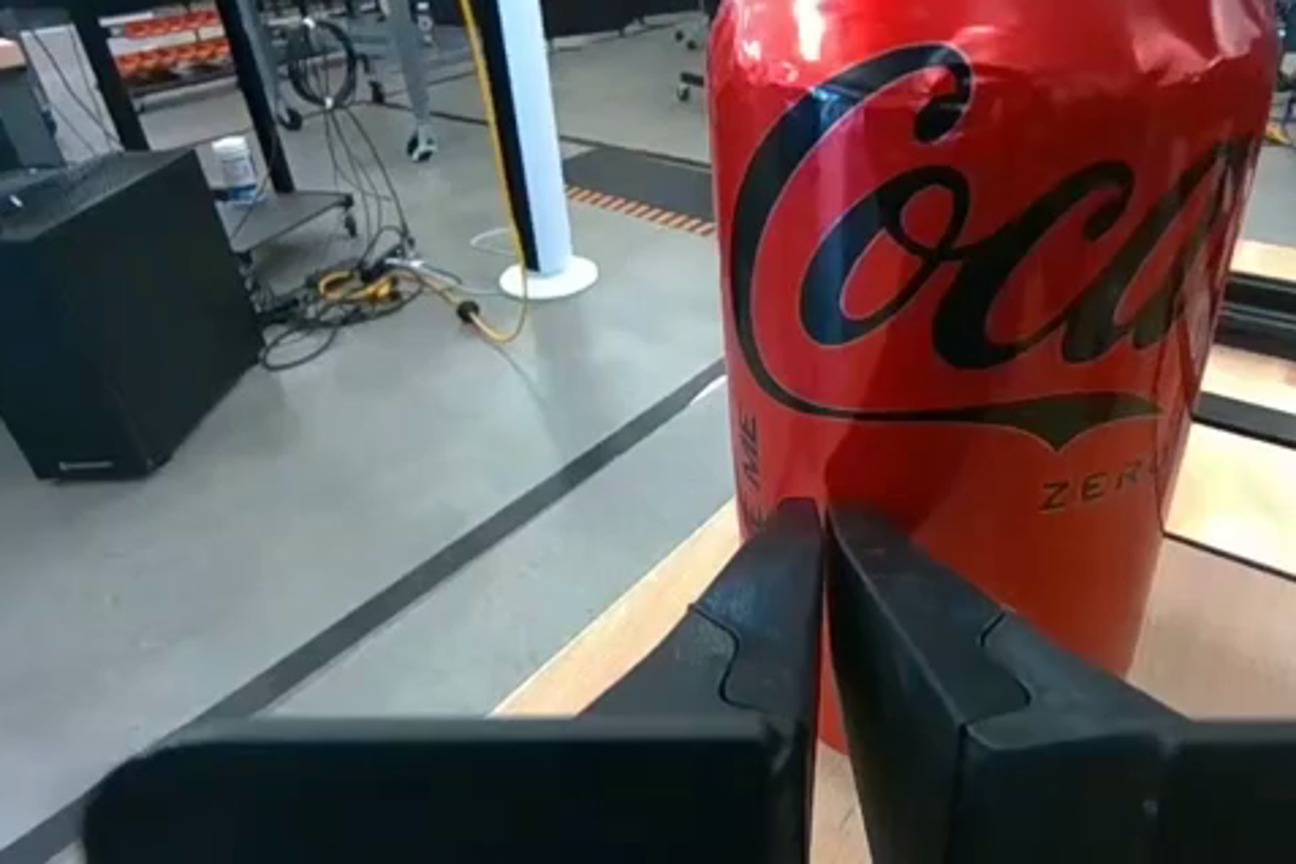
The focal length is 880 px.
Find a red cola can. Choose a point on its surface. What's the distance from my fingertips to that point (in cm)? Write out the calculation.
Where the fingertips would meet: pixel (823, 537), depth ≈ 11.0 cm
Red cola can: pixel (995, 44), depth ≈ 8.5 cm
Forward = object depth - fingertip depth = 8.5 - 11.0 = -2.5 cm
Right of the fingertips ≈ 1.5 cm
Down from the fingertips ≈ -5.2 cm
Distance = √(forward² + right² + down²) = √((-2.5)² + 1.5² + (-5.2)²) = 6.0 cm
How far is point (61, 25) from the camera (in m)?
2.553
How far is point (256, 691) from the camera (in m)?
1.389
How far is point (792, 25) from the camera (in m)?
0.092
